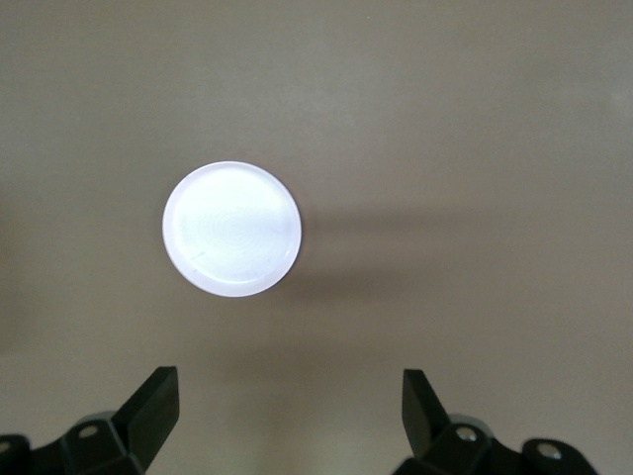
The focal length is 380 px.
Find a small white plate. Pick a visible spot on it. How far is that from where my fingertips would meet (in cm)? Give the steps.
Where the fingertips would meet: pixel (293, 378), depth ≈ 16.4 cm
Small white plate: pixel (231, 220), depth ≈ 52.5 cm
Forward = object depth − fingertip depth = 52.5 − 16.4 = 36.1 cm
Right of the fingertips ≈ -10.9 cm
Down from the fingertips ≈ -8.6 cm
Straight-line distance = √(forward² + right² + down²) = √(36.1² + (-10.9)² + (-8.6)²) = 38.7 cm
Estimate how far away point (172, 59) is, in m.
0.486
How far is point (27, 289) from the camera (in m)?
0.546
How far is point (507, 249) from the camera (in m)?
0.534
